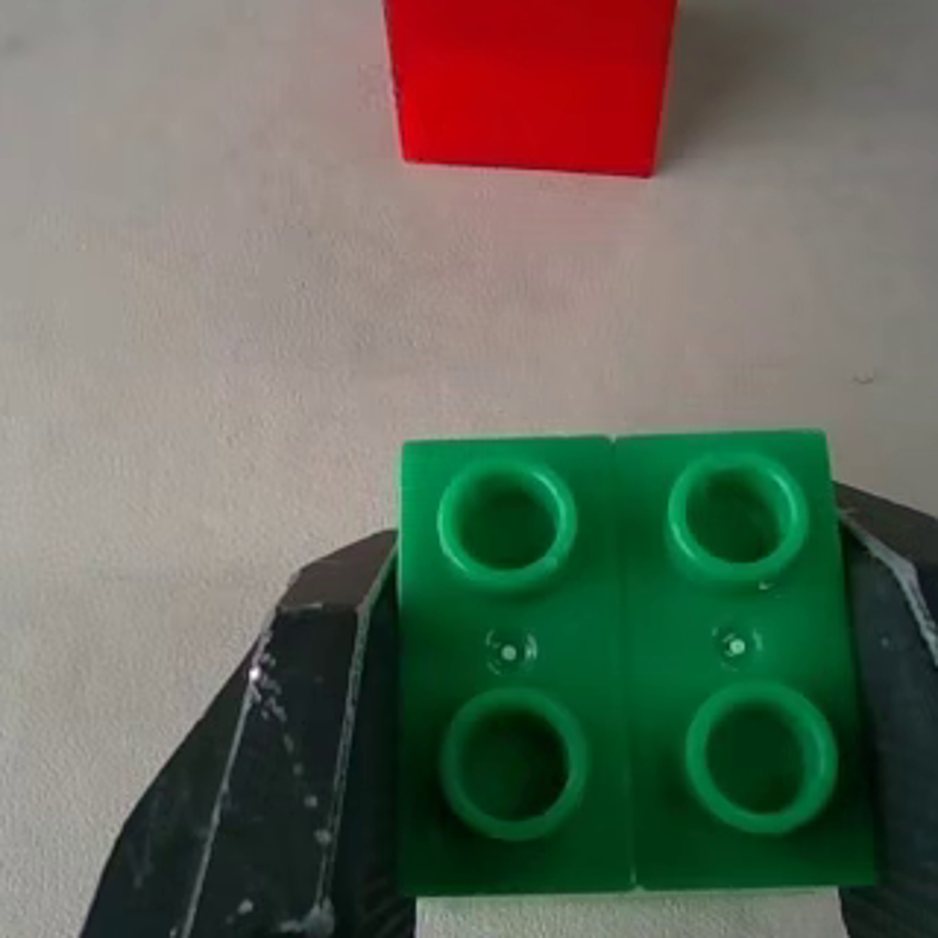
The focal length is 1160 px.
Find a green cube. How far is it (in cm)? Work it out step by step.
Location: (640, 660)
Opposite edges: (401, 668), (855, 658)
Span in pixels = √((855 − 401)² + (668 − 658)²) = 454 px
True span ≈ 3.2 cm
Distance from the camera = focal length × true span / span in pixels = 1160 × 3.2 / 454 = 8.2 cm
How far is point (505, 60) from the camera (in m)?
0.14
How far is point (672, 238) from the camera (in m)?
0.15
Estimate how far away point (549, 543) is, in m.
0.09
